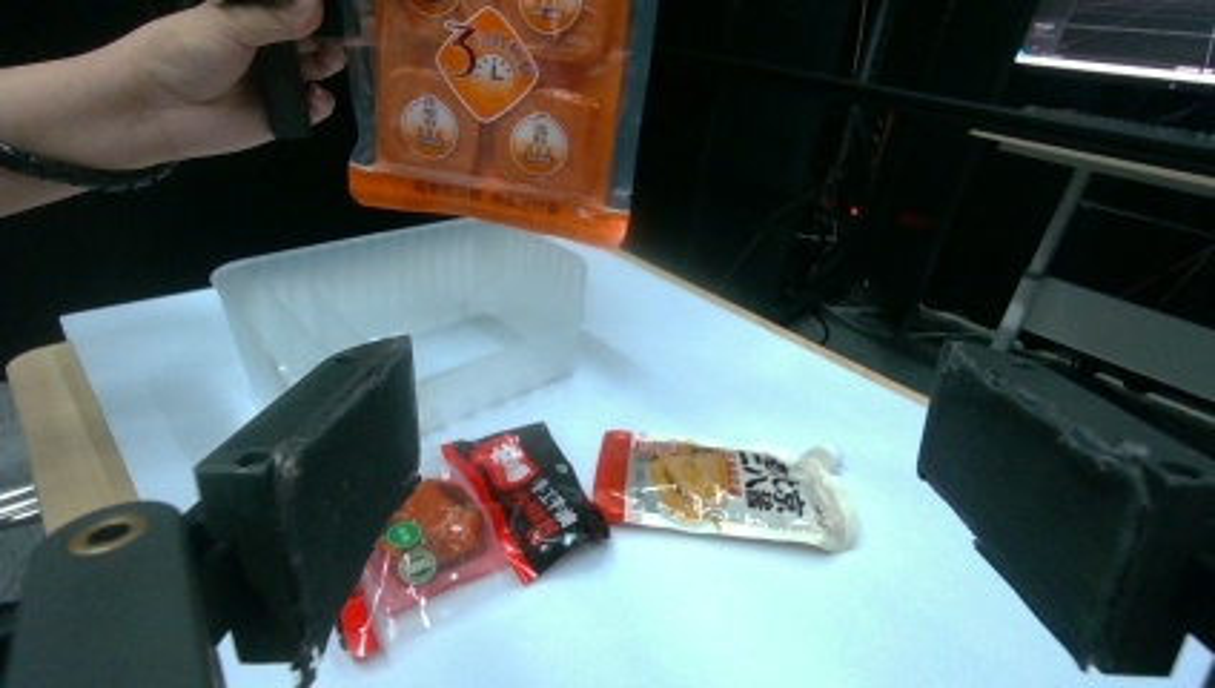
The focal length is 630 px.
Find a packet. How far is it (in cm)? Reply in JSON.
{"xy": [680, 485], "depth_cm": 38.4}
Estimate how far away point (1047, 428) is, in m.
0.071
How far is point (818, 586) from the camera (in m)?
0.347
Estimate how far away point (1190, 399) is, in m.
1.755
